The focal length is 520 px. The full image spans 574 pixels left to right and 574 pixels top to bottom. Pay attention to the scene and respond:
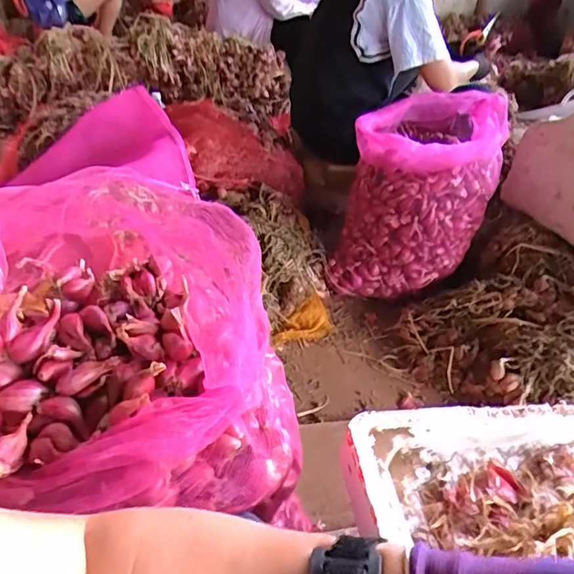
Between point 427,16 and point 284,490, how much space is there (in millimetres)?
1284

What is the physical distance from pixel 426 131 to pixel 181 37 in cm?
122.8

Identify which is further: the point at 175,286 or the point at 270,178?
the point at 270,178

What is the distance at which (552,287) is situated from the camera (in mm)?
1151

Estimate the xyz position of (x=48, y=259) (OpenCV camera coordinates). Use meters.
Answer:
(-0.456, -0.053, 0.987)

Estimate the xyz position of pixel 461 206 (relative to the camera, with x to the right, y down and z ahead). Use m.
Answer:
(0.395, -0.182, 1.169)

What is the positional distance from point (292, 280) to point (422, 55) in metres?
0.70

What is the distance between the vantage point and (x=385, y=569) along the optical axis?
0.26 m

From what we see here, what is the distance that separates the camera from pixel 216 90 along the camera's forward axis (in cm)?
204.2

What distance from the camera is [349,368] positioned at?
113.3 cm

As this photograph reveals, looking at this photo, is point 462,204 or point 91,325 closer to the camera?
point 91,325

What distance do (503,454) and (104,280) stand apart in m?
0.42

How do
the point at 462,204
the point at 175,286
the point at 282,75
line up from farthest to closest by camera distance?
the point at 282,75
the point at 462,204
the point at 175,286

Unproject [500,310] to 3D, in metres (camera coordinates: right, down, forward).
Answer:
(0.478, 0.052, 1.157)

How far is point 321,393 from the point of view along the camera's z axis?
1.07 metres

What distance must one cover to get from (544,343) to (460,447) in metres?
0.67

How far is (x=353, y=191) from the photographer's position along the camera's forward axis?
1287mm

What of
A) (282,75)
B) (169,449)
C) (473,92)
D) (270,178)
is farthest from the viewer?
(282,75)

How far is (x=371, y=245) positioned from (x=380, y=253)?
0.103 feet

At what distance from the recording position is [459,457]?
464 millimetres

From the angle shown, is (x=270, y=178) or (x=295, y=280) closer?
(x=295, y=280)

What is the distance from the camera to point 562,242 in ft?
4.10

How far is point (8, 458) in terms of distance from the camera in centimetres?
38.3
